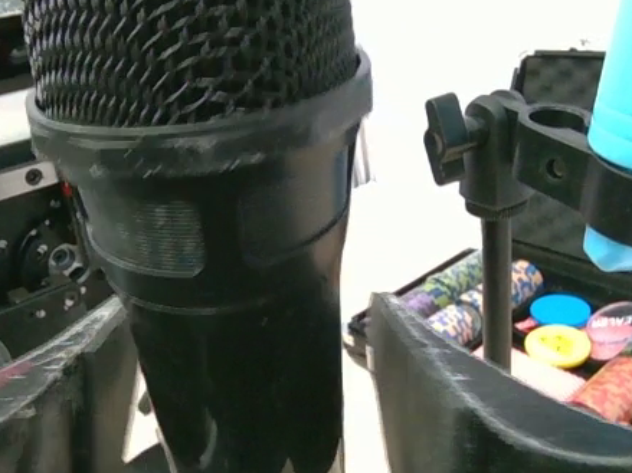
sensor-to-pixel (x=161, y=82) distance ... 0.075 m.
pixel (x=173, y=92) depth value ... 0.076 m.
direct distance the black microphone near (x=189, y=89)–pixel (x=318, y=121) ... 0.017 m.
